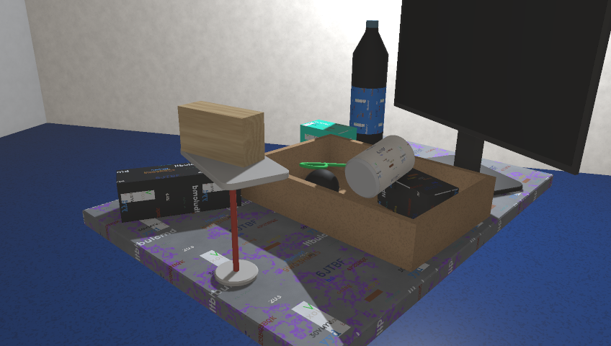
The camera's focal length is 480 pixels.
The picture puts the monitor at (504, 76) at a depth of 88 cm.
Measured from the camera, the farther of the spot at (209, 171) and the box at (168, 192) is the box at (168, 192).
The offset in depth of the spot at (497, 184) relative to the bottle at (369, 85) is -19 cm.
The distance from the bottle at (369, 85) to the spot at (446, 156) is 25 cm.
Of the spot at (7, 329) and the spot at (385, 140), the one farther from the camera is the spot at (7, 329).
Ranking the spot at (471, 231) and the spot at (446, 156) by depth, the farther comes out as the spot at (446, 156).
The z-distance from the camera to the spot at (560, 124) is 78 cm.
